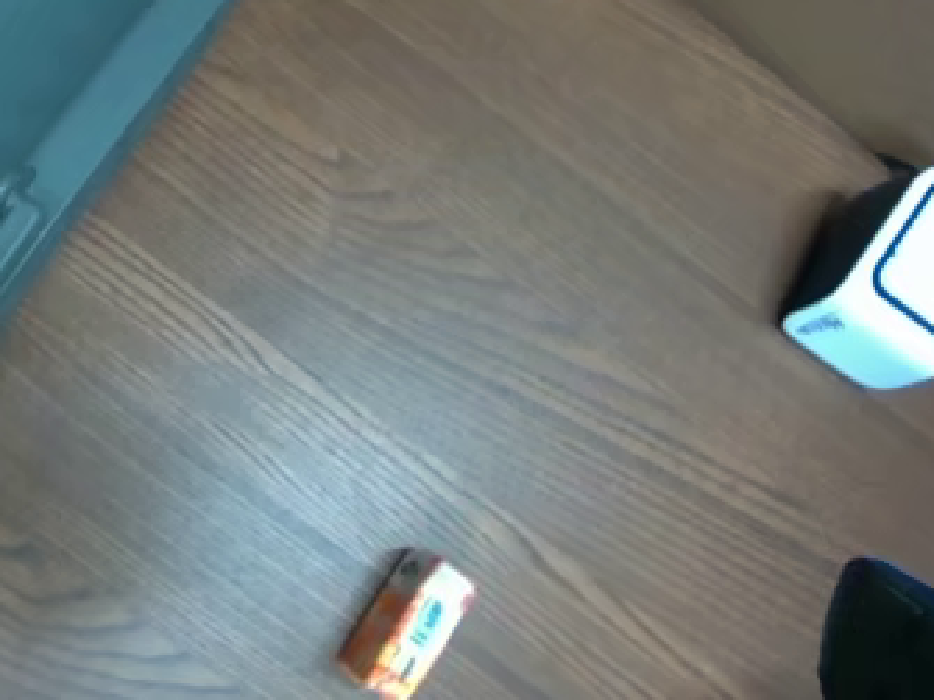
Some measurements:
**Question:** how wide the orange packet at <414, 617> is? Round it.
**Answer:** 4 cm

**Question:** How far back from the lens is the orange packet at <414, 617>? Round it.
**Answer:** 47 cm

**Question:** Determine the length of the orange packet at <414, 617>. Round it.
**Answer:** 7 cm

